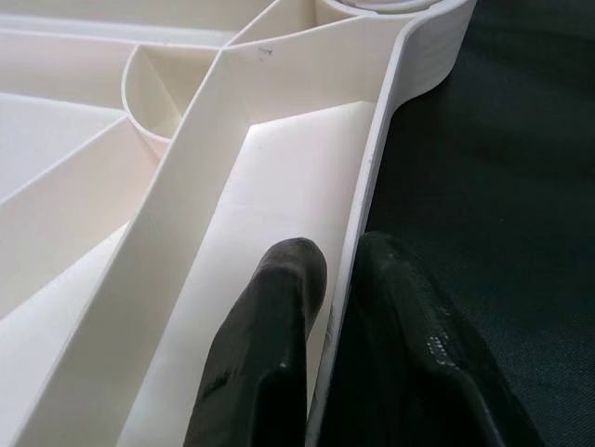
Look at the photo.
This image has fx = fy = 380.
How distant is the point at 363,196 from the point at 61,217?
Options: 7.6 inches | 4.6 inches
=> 4.6 inches
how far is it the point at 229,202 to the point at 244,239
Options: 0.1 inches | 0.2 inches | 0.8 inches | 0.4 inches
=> 0.8 inches
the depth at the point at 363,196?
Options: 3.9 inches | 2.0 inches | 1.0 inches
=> 3.9 inches
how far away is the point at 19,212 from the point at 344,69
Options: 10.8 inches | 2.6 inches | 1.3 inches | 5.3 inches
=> 5.3 inches
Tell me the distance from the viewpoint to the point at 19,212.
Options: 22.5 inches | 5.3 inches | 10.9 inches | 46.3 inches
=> 5.3 inches
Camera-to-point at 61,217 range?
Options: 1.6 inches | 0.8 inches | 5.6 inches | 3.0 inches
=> 5.6 inches
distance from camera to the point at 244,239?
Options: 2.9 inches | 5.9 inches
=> 5.9 inches
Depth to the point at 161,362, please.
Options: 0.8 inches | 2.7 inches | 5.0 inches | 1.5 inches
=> 5.0 inches
